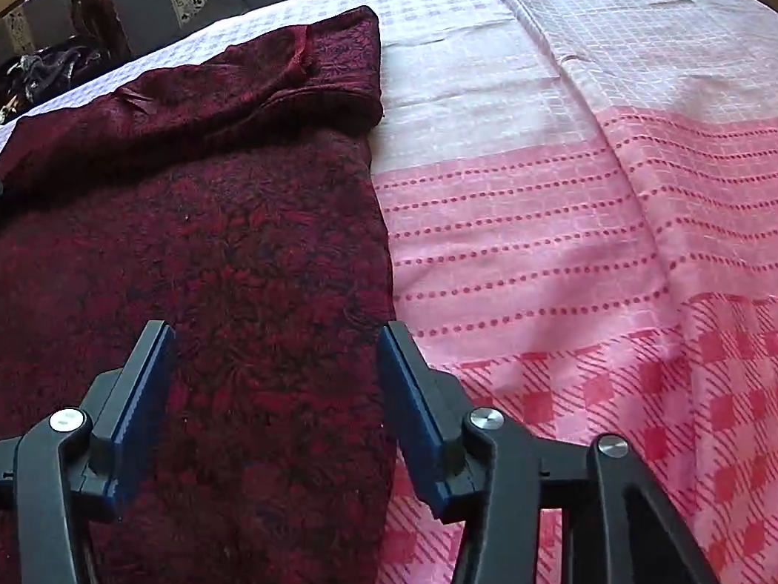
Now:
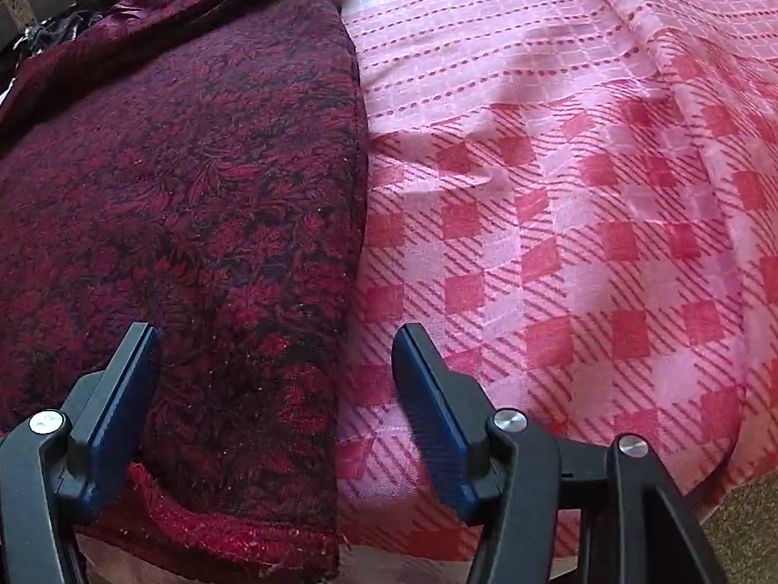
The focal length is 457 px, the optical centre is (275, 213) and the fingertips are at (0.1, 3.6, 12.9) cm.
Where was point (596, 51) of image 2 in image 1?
[629, 284]
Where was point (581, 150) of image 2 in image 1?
[595, 423]
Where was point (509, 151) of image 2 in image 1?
[531, 409]
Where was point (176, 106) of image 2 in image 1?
[191, 263]
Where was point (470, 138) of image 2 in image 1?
[498, 394]
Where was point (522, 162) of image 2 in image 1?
[540, 426]
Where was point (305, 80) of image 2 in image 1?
[340, 290]
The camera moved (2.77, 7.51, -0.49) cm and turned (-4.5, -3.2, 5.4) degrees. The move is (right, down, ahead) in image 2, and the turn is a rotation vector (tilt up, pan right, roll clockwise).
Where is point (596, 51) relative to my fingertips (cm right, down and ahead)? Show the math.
In image 1: (629, 284)
Lens distortion: too large to triangulate
Estimated depth ≈ 15.2 cm
Right of the camera ≈ 13.9 cm
Down from the camera ≈ -7.0 cm
From the fingertips = (right, down, depth) - fingertips = (13.9, -7.0, 15.2) - (0.1, 3.6, 12.9) = (13.8, -10.6, 2.3) cm
Between the fingers? no
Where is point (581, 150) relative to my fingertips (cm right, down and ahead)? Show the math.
In image 1: (595, 423)
Lens distortion: too large to triangulate
Estimated depth ≈ 12.5 cm
Right of the camera ≈ 10.1 cm
Down from the camera ≈ -2.1 cm
From the fingertips = (right, down, depth) - fingertips = (10.1, -2.1, 12.5) - (0.1, 3.6, 12.9) = (10.0, -5.7, -0.4) cm
Between the fingers? no
